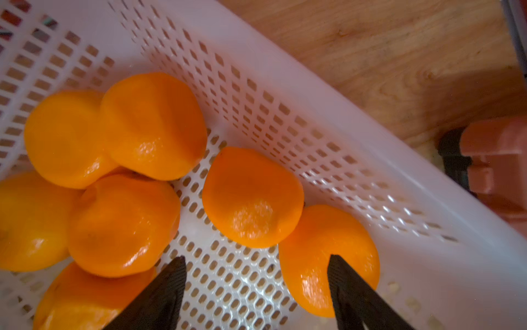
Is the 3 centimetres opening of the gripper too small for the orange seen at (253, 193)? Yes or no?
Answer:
yes
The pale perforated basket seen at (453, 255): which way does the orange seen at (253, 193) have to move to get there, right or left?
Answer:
right
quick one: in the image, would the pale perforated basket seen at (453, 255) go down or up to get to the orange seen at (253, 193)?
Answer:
up
